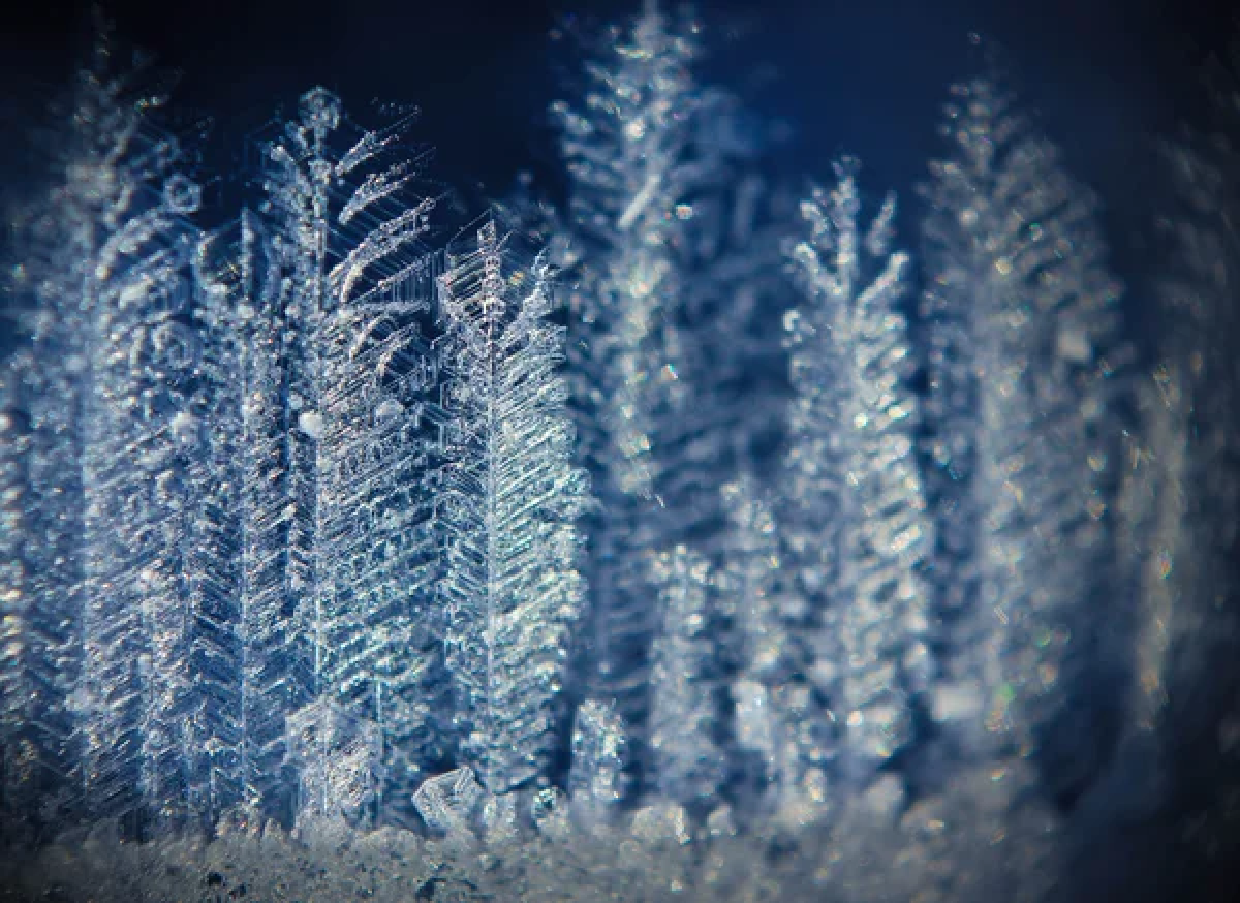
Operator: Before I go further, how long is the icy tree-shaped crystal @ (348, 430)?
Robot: 1.0cm
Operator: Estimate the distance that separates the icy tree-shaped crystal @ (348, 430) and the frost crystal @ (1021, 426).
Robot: 1.0cm
